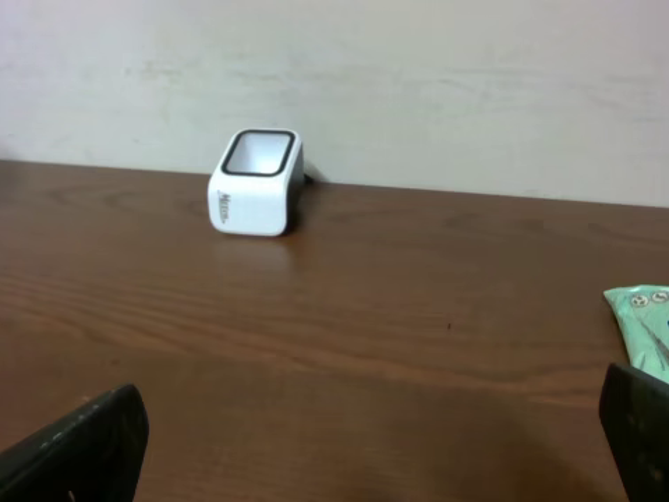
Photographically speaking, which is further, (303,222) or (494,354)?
(303,222)

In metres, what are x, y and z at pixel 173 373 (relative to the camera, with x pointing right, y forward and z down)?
(-0.118, 0.339, 0.090)

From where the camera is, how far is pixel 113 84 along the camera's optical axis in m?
0.637

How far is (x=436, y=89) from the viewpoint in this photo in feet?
1.778

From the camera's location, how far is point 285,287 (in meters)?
0.428

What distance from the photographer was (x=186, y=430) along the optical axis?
295 mm

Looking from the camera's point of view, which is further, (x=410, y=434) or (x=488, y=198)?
(x=488, y=198)

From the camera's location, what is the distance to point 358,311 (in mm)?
393

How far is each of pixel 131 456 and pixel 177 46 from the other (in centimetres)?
60.6

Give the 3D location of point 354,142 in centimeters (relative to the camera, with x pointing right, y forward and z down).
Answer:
(2.8, 60.0, -14.3)

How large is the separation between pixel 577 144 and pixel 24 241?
0.651 metres

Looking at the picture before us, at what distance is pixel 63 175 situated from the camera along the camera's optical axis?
68.9cm

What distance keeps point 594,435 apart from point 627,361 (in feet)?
0.275

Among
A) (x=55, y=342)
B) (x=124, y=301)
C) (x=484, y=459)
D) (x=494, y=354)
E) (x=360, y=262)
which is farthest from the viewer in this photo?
(x=360, y=262)

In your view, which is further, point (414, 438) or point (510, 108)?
point (510, 108)

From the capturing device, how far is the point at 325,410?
0.304m

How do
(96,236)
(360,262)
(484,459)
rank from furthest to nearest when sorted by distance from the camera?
(96,236)
(360,262)
(484,459)

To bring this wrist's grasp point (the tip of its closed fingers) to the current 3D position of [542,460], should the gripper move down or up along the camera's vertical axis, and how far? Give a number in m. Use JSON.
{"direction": "down", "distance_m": 0.092}

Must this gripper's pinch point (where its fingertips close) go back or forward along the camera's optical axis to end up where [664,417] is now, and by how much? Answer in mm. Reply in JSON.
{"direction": "back", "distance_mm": 22}

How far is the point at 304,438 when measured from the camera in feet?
0.938

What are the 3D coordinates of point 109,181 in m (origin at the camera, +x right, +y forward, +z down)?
(-0.318, 0.659, -0.098)

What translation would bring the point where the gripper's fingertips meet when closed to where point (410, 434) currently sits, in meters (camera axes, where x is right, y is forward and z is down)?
(0.043, 0.191, 0.082)

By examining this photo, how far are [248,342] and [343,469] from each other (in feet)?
0.441

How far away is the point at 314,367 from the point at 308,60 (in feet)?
1.284

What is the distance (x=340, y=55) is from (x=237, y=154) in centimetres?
17.6

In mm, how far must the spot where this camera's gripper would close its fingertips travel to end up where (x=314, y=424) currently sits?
216

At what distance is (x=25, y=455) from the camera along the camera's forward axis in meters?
0.065
